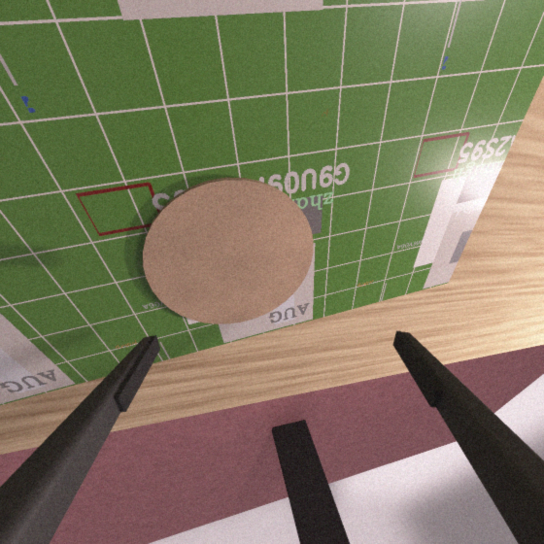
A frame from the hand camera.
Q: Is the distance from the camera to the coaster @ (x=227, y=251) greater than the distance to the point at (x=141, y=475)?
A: Nope
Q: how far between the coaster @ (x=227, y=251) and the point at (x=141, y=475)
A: 258.8 cm
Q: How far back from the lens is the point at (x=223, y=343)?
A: 18.7 cm
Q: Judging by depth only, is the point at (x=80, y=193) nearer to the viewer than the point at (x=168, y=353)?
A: Yep
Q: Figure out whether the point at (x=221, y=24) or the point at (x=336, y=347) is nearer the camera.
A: The point at (x=221, y=24)
